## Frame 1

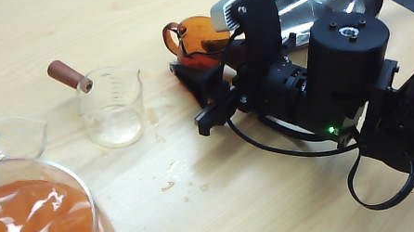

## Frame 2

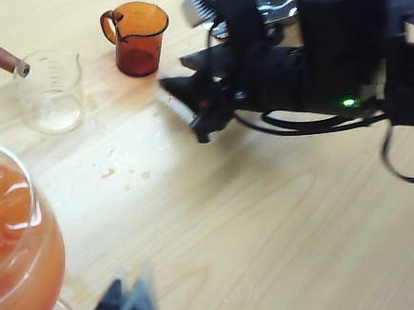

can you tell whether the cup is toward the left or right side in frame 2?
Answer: left
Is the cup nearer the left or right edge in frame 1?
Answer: left
